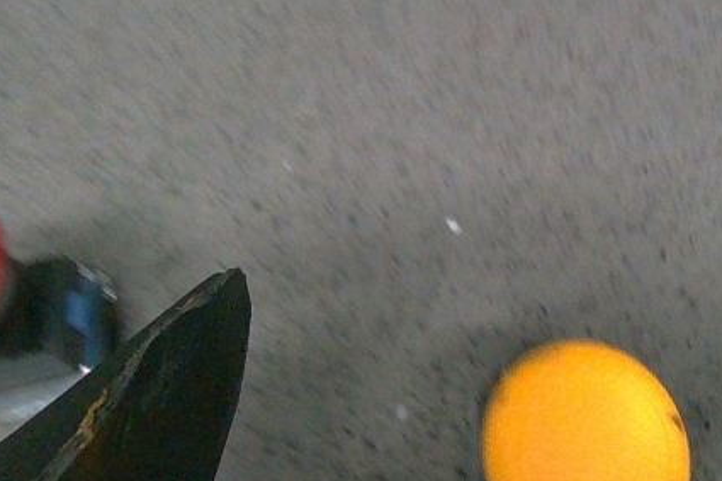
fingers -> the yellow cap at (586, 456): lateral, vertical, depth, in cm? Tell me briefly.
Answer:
Move the gripper 1.6 cm to the right, 4.5 cm down and 0.3 cm forward.
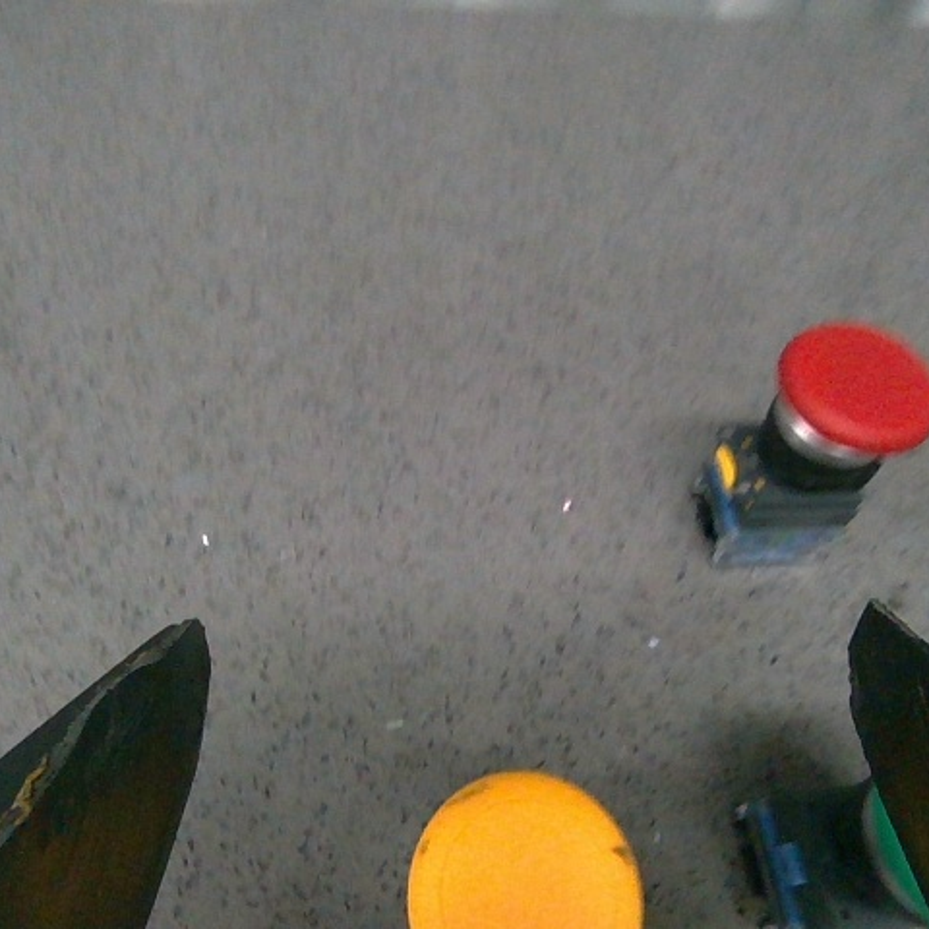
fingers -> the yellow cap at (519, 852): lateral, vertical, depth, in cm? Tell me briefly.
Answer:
Move the gripper 0.3 cm to the right, 4.6 cm down and 0.0 cm forward.
